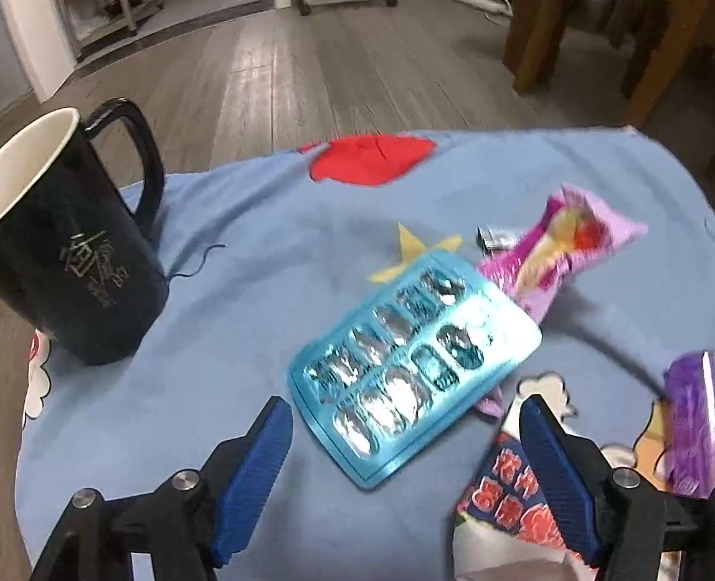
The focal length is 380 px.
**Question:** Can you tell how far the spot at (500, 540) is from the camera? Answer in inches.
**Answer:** ~4.3 inches

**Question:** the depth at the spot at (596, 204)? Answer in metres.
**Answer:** ~0.146 metres

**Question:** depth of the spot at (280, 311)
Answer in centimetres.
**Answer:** ~18.7 centimetres

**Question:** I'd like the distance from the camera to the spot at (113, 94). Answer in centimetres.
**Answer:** ~94.0 centimetres

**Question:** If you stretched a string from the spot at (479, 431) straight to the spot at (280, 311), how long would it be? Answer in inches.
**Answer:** ~4.3 inches

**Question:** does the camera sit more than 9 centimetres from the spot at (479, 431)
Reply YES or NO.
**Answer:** YES

